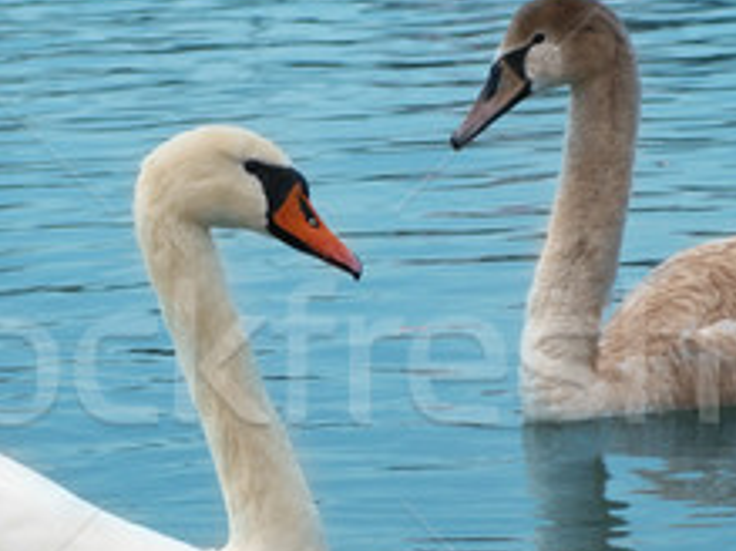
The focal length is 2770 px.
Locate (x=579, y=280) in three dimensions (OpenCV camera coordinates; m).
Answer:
(0.80, 0.02, 10.51)

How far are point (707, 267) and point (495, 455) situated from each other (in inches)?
52.4

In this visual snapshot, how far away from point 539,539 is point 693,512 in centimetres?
54

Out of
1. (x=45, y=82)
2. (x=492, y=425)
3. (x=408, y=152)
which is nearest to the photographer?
(x=492, y=425)

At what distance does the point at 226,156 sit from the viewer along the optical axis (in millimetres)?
8012

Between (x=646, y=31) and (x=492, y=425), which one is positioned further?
(x=646, y=31)

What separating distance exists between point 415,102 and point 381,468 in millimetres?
7778

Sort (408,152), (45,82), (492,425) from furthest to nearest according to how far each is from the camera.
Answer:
(45,82) > (408,152) > (492,425)

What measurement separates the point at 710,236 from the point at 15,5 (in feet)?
34.2

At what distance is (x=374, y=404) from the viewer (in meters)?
10.4

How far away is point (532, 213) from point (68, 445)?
183 inches

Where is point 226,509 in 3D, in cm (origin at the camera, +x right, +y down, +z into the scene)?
(-44, 73, 857)

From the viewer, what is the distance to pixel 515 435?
10.1 metres

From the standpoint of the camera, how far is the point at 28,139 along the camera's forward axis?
16243mm

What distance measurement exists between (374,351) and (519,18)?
1.47 m

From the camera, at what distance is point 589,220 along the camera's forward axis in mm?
10736

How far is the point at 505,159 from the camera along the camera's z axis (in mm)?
15776

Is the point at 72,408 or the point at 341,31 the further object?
the point at 341,31

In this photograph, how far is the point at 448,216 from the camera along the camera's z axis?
45.6 ft

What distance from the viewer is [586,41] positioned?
10.8 metres

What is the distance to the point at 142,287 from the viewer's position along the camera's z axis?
12.3 metres

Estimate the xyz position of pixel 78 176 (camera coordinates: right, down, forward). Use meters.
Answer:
(-1.58, -0.54, 15.06)

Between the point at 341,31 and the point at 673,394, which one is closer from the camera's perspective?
the point at 673,394
